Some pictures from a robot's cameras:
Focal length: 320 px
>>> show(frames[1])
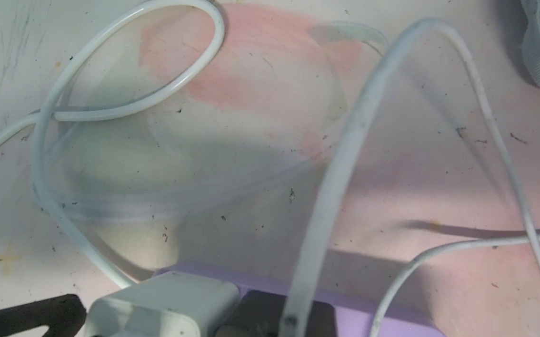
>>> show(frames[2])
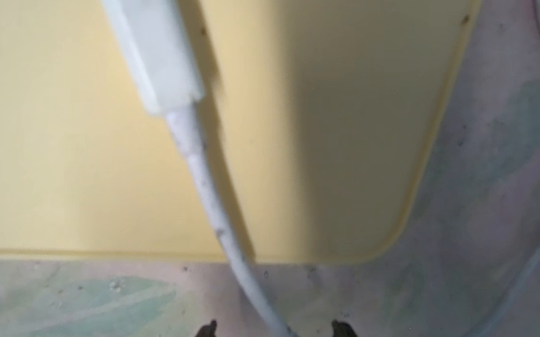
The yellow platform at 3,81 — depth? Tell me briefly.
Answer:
The yellow platform at 3,81 sits about 60mm away.
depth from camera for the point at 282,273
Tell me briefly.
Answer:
It's about 126mm away.
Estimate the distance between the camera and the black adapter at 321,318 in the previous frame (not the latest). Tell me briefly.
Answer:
About 146mm.
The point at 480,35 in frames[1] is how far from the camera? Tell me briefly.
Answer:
The camera is 202mm from the point at 480,35 in frames[1].
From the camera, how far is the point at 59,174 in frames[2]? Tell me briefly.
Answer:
Looks like 67mm.
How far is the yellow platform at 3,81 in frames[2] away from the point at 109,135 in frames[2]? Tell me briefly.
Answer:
Roughly 21mm.
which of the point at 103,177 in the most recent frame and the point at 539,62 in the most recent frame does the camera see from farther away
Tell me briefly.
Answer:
Farther: the point at 539,62 in the most recent frame
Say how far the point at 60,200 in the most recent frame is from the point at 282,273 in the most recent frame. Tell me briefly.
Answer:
They're about 82mm apart.
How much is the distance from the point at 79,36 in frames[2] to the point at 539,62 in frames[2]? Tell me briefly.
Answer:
Around 150mm.
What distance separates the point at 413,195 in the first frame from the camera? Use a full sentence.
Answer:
The camera is 195mm from the point at 413,195 in the first frame.
